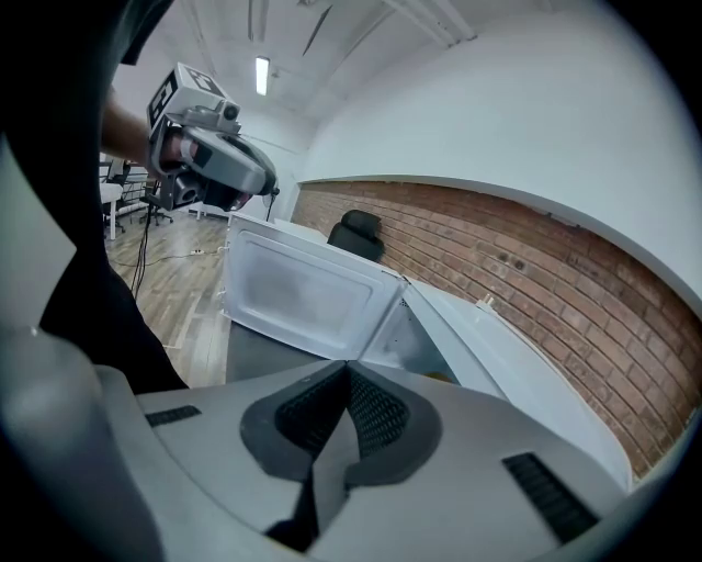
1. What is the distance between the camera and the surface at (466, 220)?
That's 65.2 centimetres.
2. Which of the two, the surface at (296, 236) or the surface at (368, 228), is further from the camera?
The more distant is the surface at (368, 228).
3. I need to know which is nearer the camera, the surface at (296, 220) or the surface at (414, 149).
The surface at (414, 149).
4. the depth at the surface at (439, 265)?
Looks like 74.9 centimetres.
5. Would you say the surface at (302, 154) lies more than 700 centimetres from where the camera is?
No.
